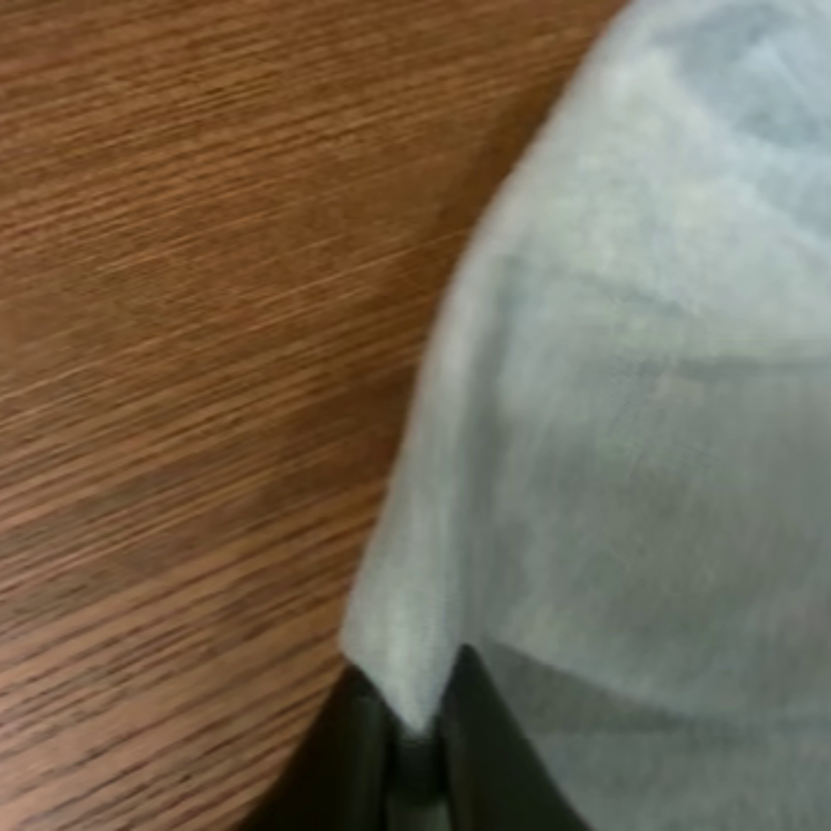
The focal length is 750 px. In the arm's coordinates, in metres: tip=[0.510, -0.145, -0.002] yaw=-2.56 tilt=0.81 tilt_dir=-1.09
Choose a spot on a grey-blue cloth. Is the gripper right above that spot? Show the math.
Grey-blue cloth: pixel (774, 515)
Going straight down, the gripper lands at: (416, 682)
Offset right in the picture: about 0.056 m
Offset up in the picture: about 0.024 m
Picture right, in the arm's axes = (cos(yaw), sin(yaw)) = (cos(-2.56), sin(-2.56)) = (-0.836, -0.549)
Picture up, in the arm's axes = (-sin(yaw), cos(yaw)) = (0.549, -0.836)
Move = offset right * picture right + offset up * picture up = 0.056 * (-0.836, -0.549) + 0.024 * (0.549, -0.836) = (-0.034, -0.051) m
Goal = tip + move = (0.510, -0.145) + (-0.034, -0.051) = (0.476, -0.196) m
Length of the move = sqrt((-0.034)^2 + (-0.051)^2) = 0.061 m
Lined up (within 0.02 m)? 0.061 >= 0.02, so no
